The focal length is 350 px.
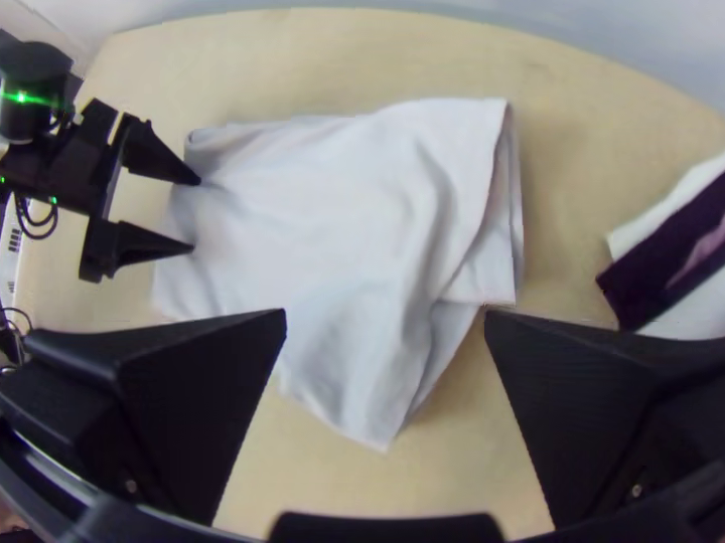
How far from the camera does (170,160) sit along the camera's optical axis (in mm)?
276

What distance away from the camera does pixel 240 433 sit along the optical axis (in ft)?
0.274

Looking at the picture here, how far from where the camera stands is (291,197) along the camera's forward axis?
0.251 m

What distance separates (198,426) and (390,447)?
212 mm

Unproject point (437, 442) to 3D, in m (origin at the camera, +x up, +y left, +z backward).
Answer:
(-0.130, -0.053, -0.232)

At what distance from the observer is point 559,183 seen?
0.219 m

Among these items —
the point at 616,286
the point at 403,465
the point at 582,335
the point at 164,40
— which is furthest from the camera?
the point at 164,40

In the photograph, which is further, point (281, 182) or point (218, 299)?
point (218, 299)

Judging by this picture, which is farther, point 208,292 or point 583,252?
point 208,292

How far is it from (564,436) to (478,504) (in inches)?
8.53

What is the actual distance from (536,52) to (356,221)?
0.218m

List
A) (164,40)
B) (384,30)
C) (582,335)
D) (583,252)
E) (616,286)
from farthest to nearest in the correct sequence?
(164,40) > (384,30) > (583,252) > (616,286) > (582,335)

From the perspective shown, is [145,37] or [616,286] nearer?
[616,286]

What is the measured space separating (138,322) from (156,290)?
72mm

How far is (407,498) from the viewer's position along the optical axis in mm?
234

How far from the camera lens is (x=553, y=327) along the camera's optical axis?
0.074 metres

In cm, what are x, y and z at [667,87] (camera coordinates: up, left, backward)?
(15.7, -27.4, -18.5)

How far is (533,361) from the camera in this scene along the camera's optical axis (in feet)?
0.262

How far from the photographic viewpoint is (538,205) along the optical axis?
0.224 m

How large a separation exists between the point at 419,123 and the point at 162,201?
0.976 ft

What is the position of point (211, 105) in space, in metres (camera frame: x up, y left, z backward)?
(0.184, 0.176, -0.335)

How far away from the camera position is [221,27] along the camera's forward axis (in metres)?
0.356

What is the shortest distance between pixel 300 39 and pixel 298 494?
0.451 metres
